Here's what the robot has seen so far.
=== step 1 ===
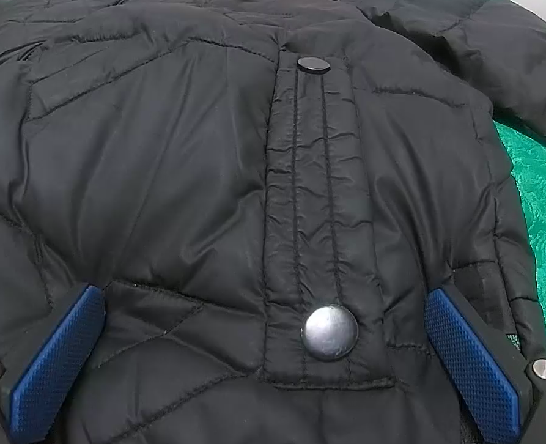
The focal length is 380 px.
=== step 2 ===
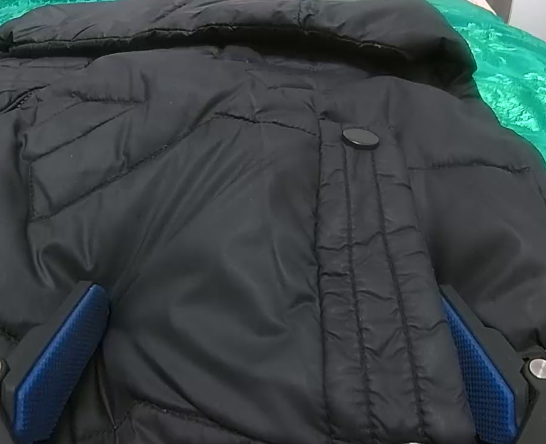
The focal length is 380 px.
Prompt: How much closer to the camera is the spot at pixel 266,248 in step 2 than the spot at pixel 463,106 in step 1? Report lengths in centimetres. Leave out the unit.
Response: 4.7

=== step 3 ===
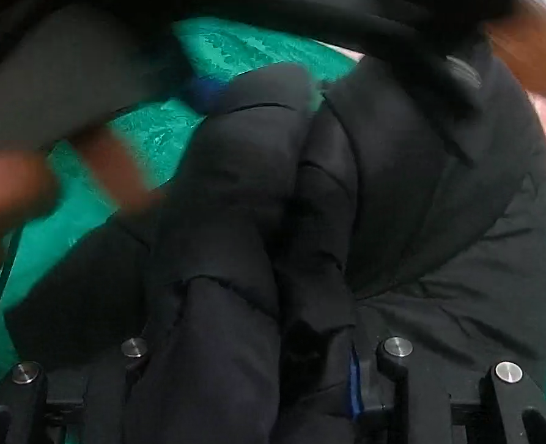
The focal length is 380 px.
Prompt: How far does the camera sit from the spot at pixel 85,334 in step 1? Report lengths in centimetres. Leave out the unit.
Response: 8.3

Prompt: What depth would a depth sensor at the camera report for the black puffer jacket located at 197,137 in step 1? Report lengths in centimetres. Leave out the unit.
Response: 11.4

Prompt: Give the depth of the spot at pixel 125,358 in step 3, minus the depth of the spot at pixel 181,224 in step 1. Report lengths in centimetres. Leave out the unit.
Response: -2.4

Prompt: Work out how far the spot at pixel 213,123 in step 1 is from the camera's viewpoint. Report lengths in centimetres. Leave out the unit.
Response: 11.7

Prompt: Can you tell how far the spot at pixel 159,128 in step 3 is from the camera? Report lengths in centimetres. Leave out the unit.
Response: 42.8

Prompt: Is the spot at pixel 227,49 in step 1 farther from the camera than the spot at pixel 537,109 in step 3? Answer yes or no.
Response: No

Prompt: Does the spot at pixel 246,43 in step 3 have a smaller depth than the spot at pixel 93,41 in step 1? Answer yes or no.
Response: No

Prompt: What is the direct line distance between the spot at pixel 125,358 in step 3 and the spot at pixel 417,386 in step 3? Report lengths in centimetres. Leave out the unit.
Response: 6.2

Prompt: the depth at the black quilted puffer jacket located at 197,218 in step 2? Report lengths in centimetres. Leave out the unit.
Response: 10.5

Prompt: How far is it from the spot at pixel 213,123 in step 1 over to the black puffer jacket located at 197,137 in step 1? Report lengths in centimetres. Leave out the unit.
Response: 0.8

